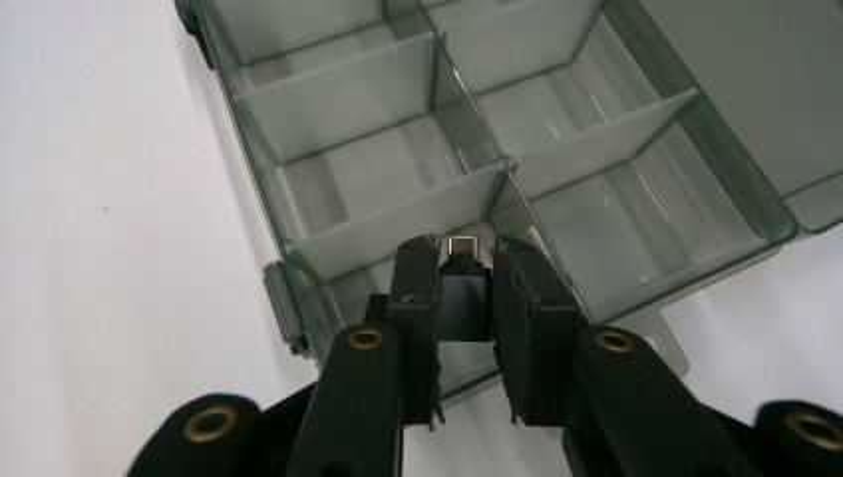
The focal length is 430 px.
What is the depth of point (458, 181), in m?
0.116
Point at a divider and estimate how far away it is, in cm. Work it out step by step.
Pixel: (358, 243)
Edges: (307, 263), (489, 190)
Apparent size = √((489 - 307)² + (263 - 190)²) = 196 px
True size ≈ 5.8 cm
Distance = focal length · true size / apparent size = 430 · 5.8 / 196 = 12.7 cm
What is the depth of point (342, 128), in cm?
15.6
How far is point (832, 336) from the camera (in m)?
0.148
